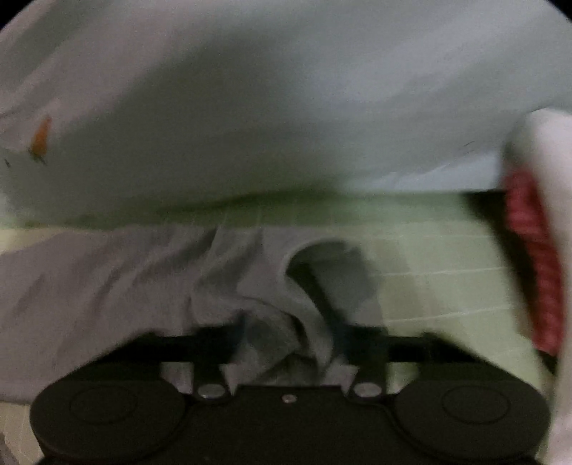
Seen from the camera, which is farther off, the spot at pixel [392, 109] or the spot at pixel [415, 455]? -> spot at pixel [392, 109]
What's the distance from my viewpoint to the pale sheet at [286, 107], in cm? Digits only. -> 18.4
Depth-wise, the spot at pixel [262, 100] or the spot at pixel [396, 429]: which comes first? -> spot at pixel [396, 429]
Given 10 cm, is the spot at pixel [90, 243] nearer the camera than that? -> nope
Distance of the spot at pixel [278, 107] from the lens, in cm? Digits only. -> 18.3
